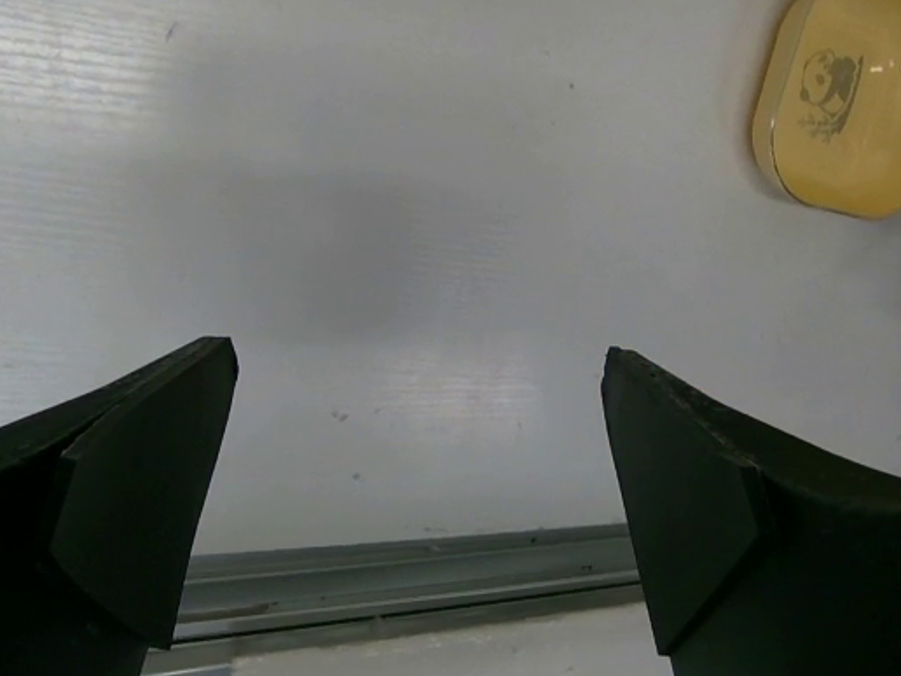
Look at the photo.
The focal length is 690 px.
| end effector to the yellow plate at pixel column 870, row 56 axial | 31.2 cm |
| the yellow plate at pixel column 870, row 56 horizontal offset from tool tip | right by 28.1 cm |
